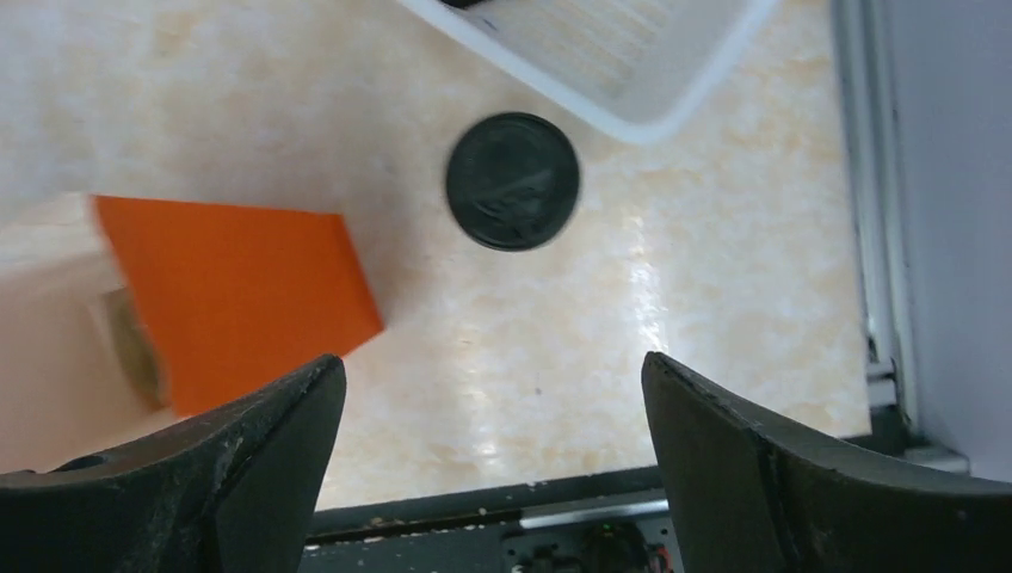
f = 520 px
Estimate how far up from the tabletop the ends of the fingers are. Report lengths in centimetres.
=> The tips are 30.5cm up.
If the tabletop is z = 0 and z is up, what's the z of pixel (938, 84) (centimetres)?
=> It's 1.9cm up.
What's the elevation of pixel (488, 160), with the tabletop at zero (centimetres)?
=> It's 11.7cm up.
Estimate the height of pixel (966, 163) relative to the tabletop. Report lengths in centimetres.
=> It's 3.5cm up.
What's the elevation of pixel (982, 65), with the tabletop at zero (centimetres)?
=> It's 5.1cm up.
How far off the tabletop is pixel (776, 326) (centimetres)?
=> Its height is 0.0cm.
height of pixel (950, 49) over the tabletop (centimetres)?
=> It's 2.9cm up.
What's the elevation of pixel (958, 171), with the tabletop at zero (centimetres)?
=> Its height is 2.8cm.
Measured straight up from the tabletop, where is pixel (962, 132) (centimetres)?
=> It's 3.4cm up.
